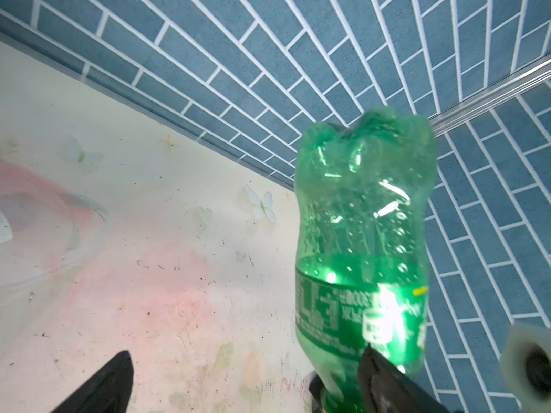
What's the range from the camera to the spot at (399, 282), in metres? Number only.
0.109

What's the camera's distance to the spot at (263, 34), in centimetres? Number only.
36.7

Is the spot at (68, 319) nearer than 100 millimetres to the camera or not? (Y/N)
N

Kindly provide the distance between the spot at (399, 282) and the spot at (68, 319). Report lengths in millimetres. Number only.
295

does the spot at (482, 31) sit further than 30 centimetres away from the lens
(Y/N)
Y

